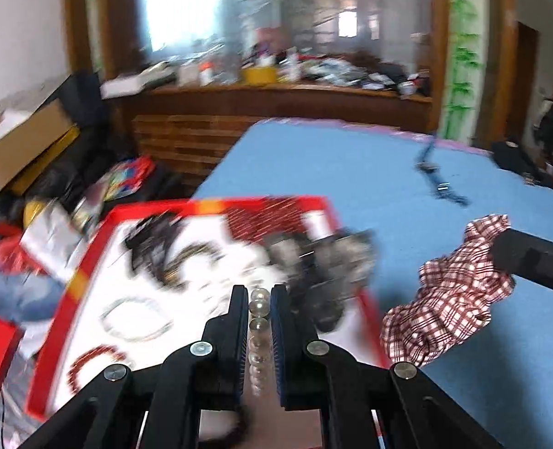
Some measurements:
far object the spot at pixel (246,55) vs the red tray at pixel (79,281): The spot at pixel (246,55).
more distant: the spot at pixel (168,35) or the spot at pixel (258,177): The spot at pixel (168,35).
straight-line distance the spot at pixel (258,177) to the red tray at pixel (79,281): 31.1 cm.
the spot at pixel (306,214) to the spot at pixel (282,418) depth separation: 17.8 cm.
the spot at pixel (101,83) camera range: 95.1 cm.
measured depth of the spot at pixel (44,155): 66.0 cm.
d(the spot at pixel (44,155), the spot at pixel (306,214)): 87.2 cm.
